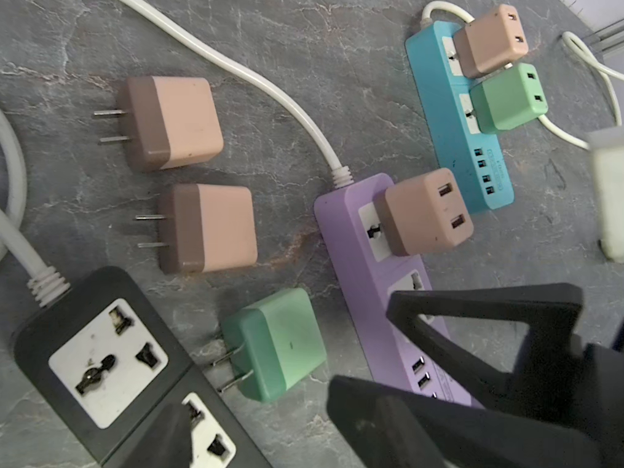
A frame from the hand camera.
Zoomed in at the bottom of this image and scrolling up, which of the green plug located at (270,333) or the blue power strip located at (466,149) comes into view first?
1. the green plug 2. the blue power strip
1
To protect a centred gripper from the blue power strip located at (466,149), on which side should a bumper pad go, left or right?
1. right 2. left
1
With x counting up from the image's left edge, would assigning the purple power strip located at (372,272)'s x to the green plug by mistake give an x that is too large or too small?
1. too large 2. too small
1
When the purple power strip located at (372,272) is spotted after the green plug during a straight side-to-side glance across the photo, toward which side, right or left, is the glance moving?
1. left 2. right
2
Pulled directly away from the camera, would the green plug lead the way ahead of the blue power strip located at (466,149)?
1. yes 2. no
2
